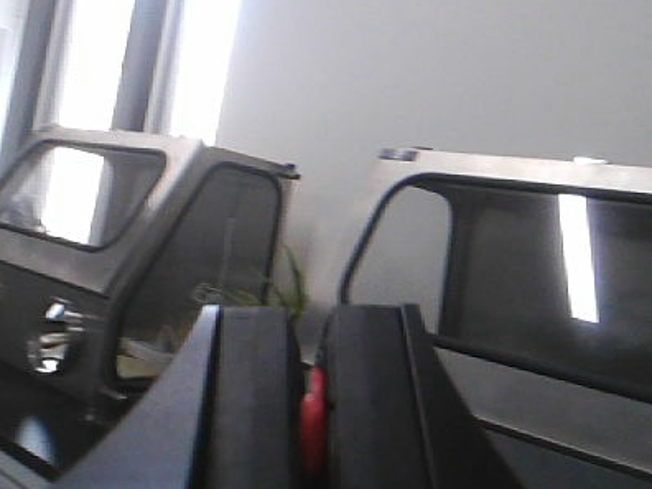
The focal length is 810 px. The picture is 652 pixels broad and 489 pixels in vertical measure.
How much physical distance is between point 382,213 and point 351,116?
82.8 cm

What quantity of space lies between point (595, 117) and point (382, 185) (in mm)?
577

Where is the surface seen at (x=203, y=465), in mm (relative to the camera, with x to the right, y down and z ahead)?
(-14, 24, 94)

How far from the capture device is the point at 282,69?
2189mm

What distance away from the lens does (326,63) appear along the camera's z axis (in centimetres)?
208.1

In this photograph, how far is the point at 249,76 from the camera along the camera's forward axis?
2.273m

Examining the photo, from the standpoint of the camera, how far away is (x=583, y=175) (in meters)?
1.055

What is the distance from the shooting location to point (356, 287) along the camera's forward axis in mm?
1219

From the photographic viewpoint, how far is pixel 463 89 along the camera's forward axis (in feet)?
5.851

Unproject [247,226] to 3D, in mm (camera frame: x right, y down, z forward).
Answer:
(-170, -39, 1761)

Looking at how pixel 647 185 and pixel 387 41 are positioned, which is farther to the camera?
pixel 387 41

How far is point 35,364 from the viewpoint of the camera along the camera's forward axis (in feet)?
5.345

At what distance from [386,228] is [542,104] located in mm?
616

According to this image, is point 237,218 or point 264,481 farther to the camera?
point 237,218

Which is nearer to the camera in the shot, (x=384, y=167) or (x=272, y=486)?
(x=272, y=486)

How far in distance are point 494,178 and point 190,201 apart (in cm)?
68.0

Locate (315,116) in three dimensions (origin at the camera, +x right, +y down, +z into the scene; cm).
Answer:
(-2.8, -33.4, 208.9)

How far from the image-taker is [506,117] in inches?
67.07

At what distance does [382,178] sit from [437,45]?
2.417 feet

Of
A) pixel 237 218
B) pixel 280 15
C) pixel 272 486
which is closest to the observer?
pixel 272 486

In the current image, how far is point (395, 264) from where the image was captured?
3.954 ft

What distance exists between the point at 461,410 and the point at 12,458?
1.388 m

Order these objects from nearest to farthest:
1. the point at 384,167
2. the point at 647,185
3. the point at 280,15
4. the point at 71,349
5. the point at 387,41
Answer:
the point at 647,185, the point at 384,167, the point at 71,349, the point at 387,41, the point at 280,15
